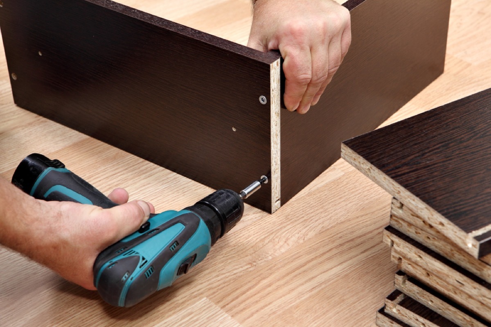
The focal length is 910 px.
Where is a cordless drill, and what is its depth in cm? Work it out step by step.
Pixel: (149, 241)
Edge pixels: (12, 181), (208, 249)
Size in the image = sqrt((208 - 12)^2 + (249 - 181)^2) = 207 px
Actual size: about 20.0 cm
Distance from the camera = focal length * actual size / size in the image = 910 * 20.0 / 207 = 87.9 cm
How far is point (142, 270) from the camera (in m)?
0.84
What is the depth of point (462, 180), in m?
0.78
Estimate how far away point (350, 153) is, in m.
0.82
